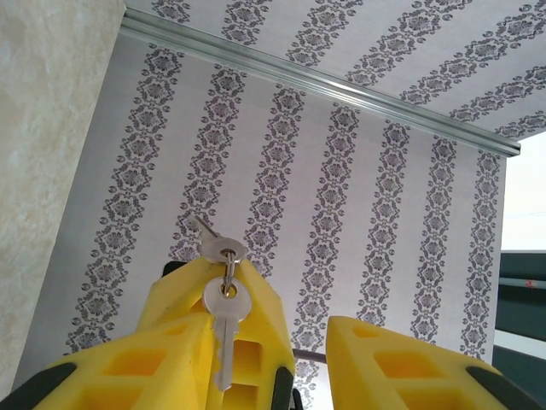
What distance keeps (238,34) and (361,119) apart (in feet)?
1.064

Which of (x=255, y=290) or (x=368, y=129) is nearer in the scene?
(x=255, y=290)

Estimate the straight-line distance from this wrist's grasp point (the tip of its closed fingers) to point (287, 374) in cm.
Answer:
1.8

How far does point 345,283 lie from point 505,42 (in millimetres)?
515

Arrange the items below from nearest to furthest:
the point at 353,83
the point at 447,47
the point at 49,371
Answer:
the point at 49,371 < the point at 447,47 < the point at 353,83

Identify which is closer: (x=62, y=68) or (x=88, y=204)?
(x=62, y=68)

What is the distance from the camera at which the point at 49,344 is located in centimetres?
56.2

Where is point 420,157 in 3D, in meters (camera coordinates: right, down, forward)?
(0.364, -0.120, 0.796)

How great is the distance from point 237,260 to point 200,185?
575mm

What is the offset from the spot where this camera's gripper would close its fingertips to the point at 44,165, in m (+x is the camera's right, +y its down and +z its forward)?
(-0.282, -0.088, 0.326)

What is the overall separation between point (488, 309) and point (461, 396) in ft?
3.044

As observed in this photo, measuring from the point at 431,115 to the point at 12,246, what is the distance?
0.835 meters

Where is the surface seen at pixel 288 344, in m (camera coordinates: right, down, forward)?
(0.007, 0.042, 0.104)

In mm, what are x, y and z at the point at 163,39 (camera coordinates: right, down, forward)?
(-206, -333, 661)

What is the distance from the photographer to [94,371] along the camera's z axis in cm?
6.1

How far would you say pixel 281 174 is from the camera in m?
0.706

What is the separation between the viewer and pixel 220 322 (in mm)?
95

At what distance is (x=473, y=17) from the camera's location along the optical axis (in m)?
0.510

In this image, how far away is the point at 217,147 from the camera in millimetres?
679

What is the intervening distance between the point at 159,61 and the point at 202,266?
26.41 inches

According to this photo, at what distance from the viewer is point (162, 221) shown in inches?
25.01

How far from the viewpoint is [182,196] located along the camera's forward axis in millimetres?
651

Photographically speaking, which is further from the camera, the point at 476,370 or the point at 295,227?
the point at 295,227

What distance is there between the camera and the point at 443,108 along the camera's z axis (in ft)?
2.514

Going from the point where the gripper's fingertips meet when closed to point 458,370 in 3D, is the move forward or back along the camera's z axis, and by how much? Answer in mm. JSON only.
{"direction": "back", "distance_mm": 31}

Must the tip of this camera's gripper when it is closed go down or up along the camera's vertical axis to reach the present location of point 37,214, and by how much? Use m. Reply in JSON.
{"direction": "up", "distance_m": 0.025}

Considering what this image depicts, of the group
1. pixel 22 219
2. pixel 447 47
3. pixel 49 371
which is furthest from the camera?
pixel 447 47
